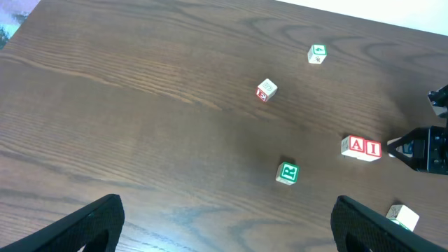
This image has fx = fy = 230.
Q: What's the z-distance of the green-lettered block at (288, 170) from the camera?
A: Looks like 39.6 cm.
Q: Is the green-lettered block at (288, 170) positioned to the left or right of the gripper in this frame?
A: Going by the photo, right.
